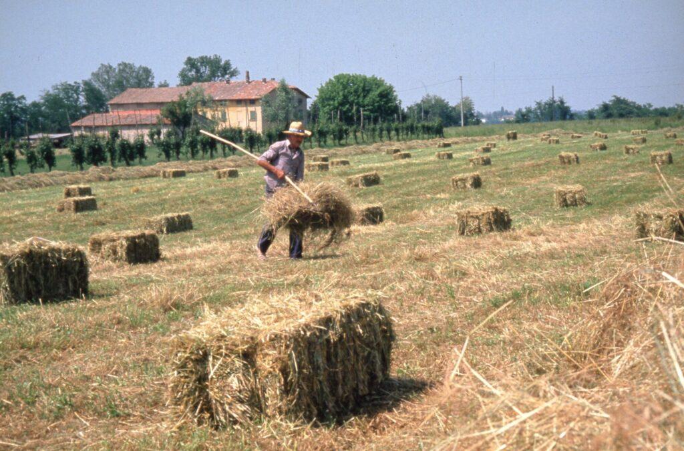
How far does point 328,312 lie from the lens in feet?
17.3

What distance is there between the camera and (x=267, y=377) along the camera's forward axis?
5.00m

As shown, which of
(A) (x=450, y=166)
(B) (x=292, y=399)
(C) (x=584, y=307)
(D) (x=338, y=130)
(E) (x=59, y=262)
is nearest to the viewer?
(B) (x=292, y=399)

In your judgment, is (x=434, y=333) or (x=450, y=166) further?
(x=450, y=166)

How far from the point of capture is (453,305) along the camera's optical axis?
333 inches

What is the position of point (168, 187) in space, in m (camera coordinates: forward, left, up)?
(31.23, 7.38, 1.62)

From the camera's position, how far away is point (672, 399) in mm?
2693

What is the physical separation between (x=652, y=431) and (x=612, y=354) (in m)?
1.84

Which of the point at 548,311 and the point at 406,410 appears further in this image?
the point at 548,311

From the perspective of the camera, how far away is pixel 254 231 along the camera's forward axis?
703 inches

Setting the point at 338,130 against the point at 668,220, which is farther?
the point at 338,130

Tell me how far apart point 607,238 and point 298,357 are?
8.96 metres

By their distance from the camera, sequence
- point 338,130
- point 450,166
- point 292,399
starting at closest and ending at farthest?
1. point 292,399
2. point 450,166
3. point 338,130

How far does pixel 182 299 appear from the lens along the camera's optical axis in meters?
8.82

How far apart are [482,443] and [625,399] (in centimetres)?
67

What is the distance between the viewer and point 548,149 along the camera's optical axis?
40.7 metres

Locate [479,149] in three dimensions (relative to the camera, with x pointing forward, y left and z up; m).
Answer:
(44.41, -8.35, 4.61)

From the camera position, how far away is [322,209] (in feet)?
38.0

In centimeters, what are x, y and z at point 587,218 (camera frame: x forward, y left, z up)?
(1612, -539, 15)

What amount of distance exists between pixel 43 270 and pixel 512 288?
237 inches

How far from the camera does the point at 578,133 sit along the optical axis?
7088cm

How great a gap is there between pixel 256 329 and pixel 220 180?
92.4ft

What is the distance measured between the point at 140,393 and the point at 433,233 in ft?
32.7
